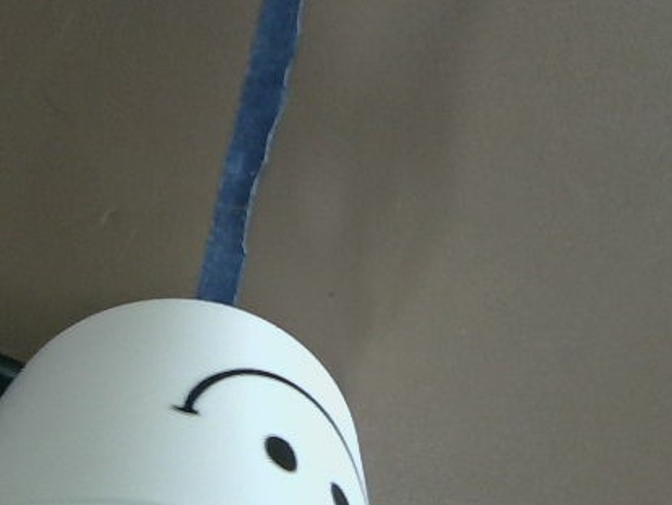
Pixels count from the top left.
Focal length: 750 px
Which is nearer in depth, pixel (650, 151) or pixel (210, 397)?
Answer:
pixel (210, 397)
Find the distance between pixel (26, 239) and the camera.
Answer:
approx. 6.8 inches
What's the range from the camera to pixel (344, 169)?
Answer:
approx. 6.8 inches
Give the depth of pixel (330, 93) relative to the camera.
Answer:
approx. 6.6 inches
